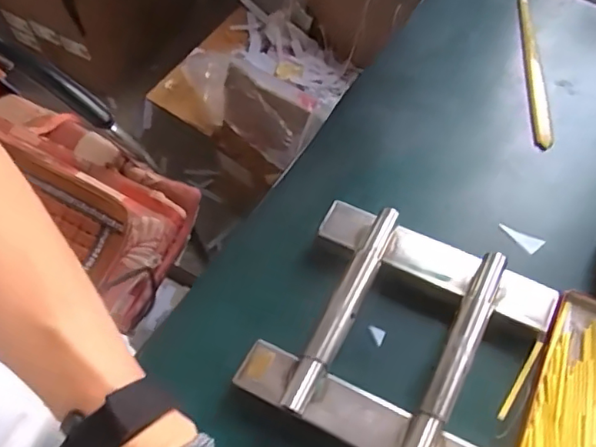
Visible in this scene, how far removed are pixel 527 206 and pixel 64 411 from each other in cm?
41.0

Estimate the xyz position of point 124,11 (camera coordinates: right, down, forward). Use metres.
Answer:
(-0.442, -0.540, 1.487)

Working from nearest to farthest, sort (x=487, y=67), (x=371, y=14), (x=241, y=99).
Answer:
(x=487, y=67), (x=241, y=99), (x=371, y=14)

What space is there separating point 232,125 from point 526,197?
0.606 metres

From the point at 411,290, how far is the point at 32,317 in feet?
0.967

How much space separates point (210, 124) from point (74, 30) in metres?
0.434

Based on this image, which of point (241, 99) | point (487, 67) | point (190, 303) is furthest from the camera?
point (241, 99)

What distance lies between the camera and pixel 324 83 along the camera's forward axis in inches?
46.54

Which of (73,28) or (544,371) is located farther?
(73,28)

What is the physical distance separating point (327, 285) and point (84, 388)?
0.255 m

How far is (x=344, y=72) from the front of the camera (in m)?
1.192

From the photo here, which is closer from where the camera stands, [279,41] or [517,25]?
[517,25]

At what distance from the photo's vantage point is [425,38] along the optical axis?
594 millimetres

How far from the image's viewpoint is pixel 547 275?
0.477m

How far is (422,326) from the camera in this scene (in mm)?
449

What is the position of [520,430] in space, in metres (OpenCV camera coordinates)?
(0.166, 0.154, 0.408)

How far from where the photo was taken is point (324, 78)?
1183 mm

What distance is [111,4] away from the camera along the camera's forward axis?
4.869 ft

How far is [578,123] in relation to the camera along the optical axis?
1.832 feet

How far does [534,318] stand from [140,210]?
0.513 meters

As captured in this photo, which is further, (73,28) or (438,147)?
(73,28)

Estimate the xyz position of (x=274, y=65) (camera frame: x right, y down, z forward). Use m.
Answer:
(-0.048, -0.321, 1.170)

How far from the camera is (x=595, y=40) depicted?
24.31 inches
